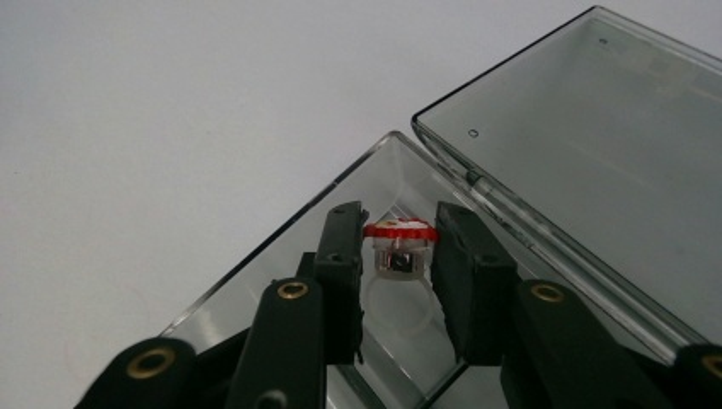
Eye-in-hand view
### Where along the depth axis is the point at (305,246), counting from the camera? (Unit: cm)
Around 15.2 cm.

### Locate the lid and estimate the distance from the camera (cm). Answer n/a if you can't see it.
(586,144), 14.2 cm

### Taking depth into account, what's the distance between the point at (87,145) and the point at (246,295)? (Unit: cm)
Around 13.7 cm.

